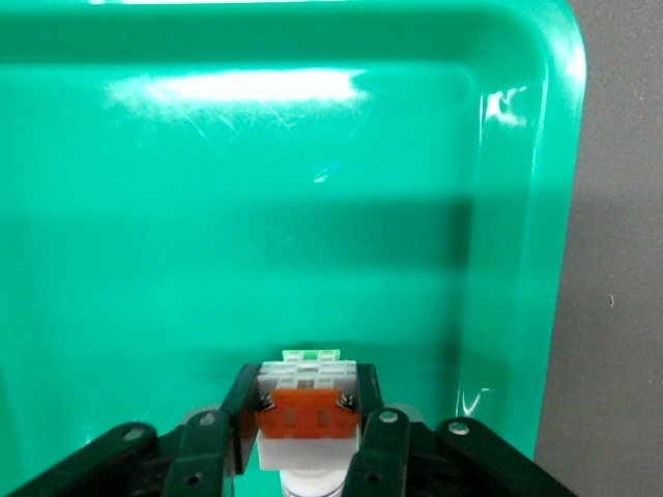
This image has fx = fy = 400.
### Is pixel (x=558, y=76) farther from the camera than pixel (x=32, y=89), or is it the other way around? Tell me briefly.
That's pixel (x=32, y=89).

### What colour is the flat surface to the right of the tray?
Grey

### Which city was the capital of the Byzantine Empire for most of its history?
Constantinople was the capital of the Byzantine Empire for most of its history.

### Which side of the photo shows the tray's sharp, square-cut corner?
The tray's visible corner, at the upper right, is rounded rather than sharp and square-cut.

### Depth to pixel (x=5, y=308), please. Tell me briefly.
Pixel (x=5, y=308) sits about 18 cm away.

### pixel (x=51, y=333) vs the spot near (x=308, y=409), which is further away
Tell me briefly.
It would be pixel (x=51, y=333).

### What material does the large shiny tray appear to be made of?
Plastic

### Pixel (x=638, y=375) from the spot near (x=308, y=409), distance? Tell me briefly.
It's about 16 cm.

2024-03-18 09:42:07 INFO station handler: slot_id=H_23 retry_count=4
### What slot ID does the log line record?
H_23

